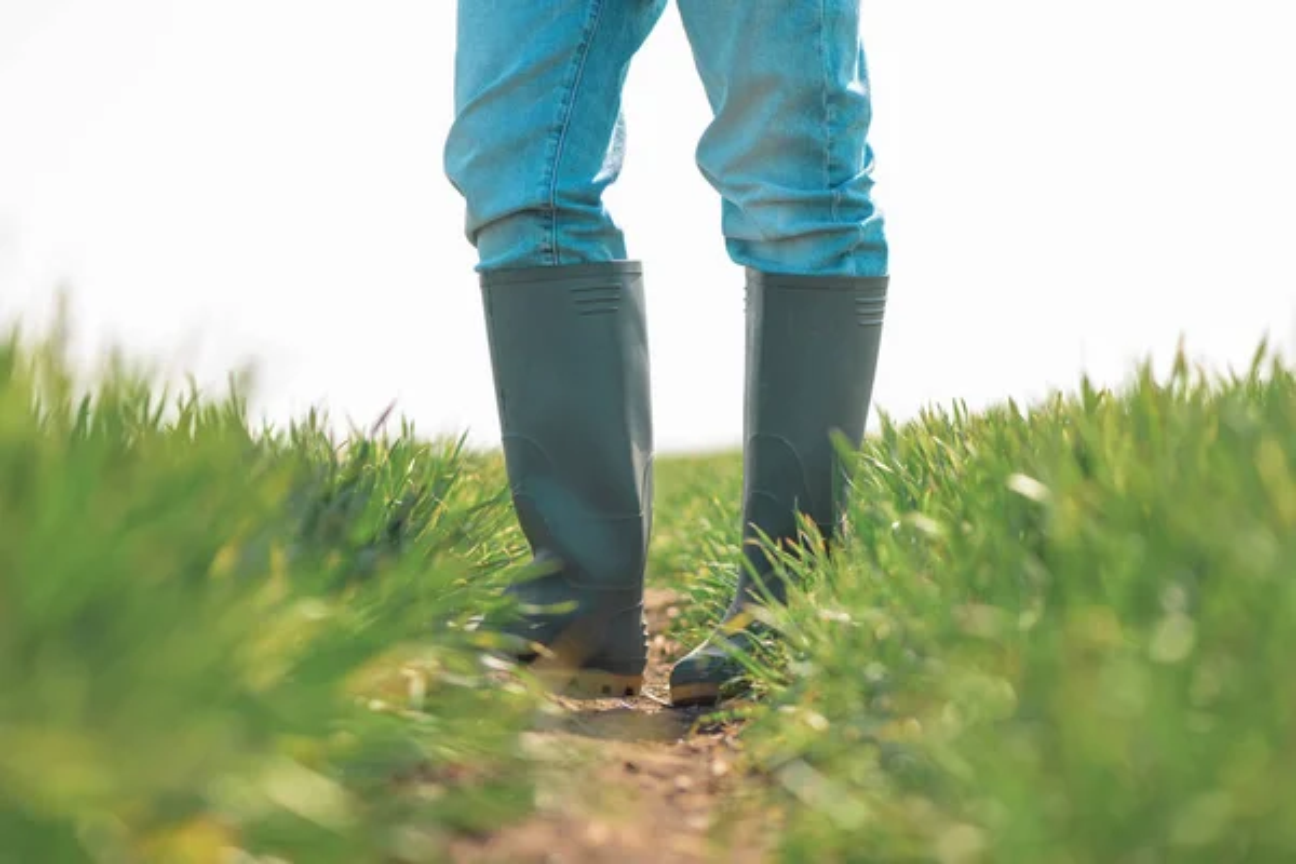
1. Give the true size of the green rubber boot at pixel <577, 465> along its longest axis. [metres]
0.370 metres
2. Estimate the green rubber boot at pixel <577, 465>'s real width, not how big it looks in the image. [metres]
0.123 metres
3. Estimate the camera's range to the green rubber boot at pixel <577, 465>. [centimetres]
164.2 centimetres
